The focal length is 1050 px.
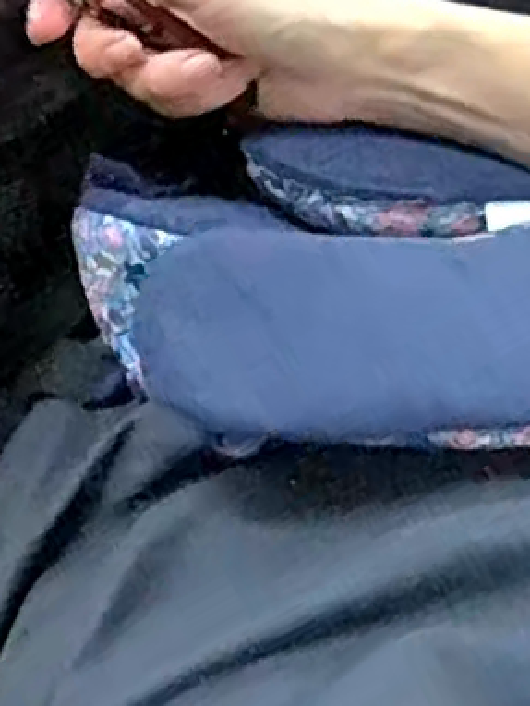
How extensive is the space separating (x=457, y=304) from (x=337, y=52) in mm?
99

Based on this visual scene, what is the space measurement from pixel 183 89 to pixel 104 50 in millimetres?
34

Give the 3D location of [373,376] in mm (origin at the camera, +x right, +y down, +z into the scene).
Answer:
(31, 6, 309)

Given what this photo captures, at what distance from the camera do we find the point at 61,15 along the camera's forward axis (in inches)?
14.90

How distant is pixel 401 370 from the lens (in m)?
0.313

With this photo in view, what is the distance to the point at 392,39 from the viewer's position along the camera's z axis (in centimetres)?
36.0

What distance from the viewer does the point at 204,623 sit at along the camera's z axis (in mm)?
300

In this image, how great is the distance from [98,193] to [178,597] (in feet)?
0.486

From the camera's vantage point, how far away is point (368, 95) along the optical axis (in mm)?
374

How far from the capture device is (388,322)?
31.8 centimetres

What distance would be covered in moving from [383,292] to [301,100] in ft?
0.316

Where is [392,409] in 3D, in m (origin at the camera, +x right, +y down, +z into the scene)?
(0.036, 0.015, 0.309)

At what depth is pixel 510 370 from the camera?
0.328 meters

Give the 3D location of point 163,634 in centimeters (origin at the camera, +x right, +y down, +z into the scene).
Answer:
(-3.0, 7.9, 30.8)

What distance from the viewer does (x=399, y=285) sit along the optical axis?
32.6 cm

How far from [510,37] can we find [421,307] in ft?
0.343

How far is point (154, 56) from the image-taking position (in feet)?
1.223
